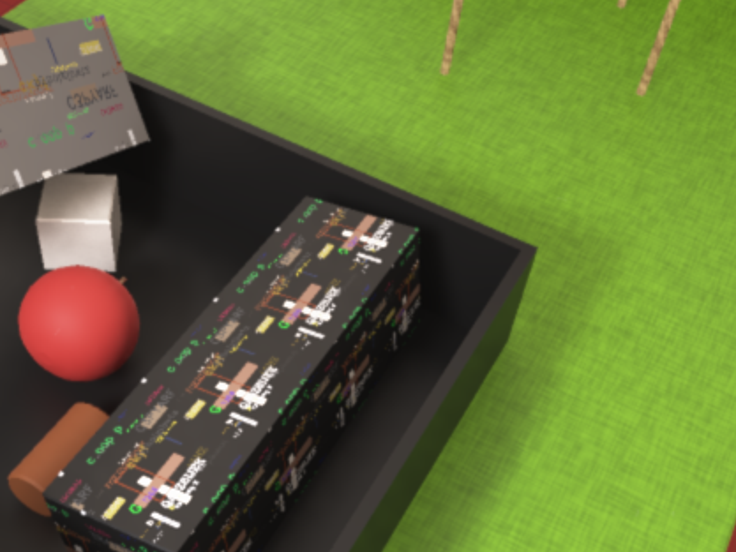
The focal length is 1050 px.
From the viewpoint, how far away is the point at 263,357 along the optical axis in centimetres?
47.7

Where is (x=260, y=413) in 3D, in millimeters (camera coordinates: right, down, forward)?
(-47, 60, 452)

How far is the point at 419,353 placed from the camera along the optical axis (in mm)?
583

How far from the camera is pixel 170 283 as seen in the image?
600mm

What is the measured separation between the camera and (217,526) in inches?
16.76

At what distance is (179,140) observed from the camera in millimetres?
618

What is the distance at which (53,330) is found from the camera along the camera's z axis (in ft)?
1.66

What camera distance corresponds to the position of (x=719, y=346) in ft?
2.02

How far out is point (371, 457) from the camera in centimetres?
53.1

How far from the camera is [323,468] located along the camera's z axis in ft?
1.72
